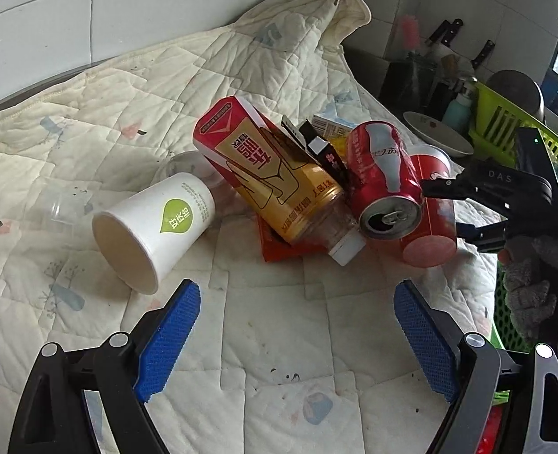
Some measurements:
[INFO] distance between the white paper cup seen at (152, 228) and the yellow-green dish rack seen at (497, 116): 66.7 cm.
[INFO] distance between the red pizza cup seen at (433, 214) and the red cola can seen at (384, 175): 6.6 cm.
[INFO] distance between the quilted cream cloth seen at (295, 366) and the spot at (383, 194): 14.2 cm.
